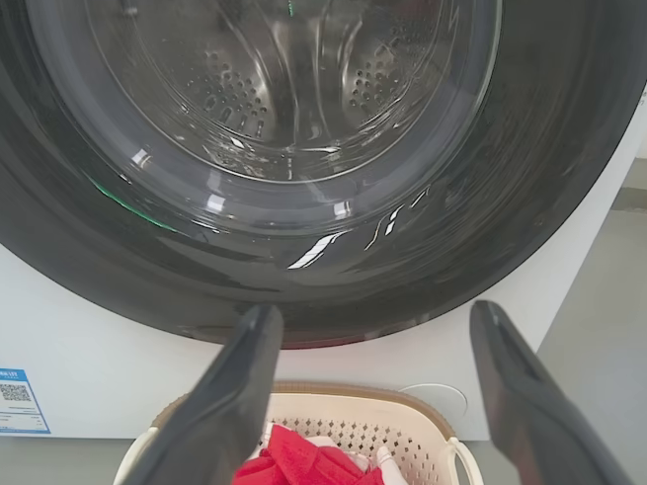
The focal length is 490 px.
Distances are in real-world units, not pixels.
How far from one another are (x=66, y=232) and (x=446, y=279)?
0.943 ft

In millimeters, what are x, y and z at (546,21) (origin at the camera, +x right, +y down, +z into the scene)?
(141, -141, 290)

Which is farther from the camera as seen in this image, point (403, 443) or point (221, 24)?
point (403, 443)

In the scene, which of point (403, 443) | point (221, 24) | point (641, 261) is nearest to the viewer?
point (221, 24)

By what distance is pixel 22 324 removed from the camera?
1.548ft

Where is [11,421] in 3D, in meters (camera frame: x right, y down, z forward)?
(-0.342, 0.197, 0.561)

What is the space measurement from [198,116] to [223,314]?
0.547ft

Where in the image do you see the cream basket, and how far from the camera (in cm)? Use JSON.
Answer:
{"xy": [424, 447], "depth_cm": 49.7}

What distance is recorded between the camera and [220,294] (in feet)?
1.32

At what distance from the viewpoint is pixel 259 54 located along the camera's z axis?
385 mm

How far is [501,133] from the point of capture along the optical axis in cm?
32.9

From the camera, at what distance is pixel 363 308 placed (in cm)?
40.7

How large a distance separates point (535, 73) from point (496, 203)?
0.10 m

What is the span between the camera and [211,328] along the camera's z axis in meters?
0.42

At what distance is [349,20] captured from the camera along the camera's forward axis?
35.9 cm

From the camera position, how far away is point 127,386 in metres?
0.53

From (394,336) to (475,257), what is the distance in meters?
0.15

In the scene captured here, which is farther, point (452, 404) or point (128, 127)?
point (452, 404)
